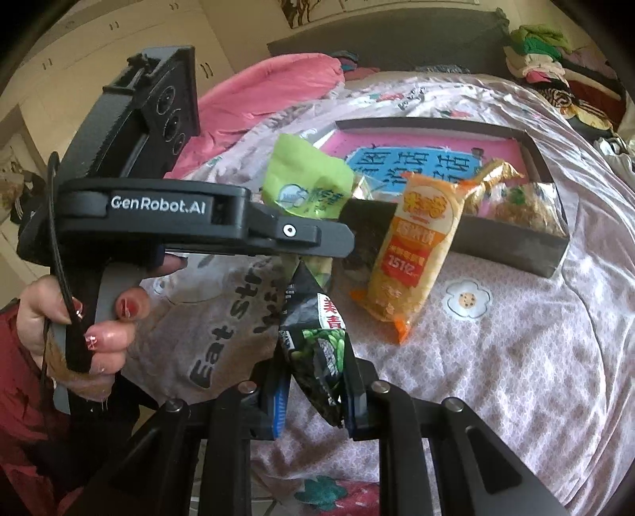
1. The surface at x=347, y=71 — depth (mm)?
1337 millimetres
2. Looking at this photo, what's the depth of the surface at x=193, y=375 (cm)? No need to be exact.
16 centimetres
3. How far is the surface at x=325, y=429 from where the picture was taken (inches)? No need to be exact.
4 inches
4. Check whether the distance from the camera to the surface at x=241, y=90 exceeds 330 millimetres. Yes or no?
Yes
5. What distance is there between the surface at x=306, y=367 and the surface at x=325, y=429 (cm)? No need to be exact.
5 centimetres
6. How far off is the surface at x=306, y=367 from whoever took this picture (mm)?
87 millimetres
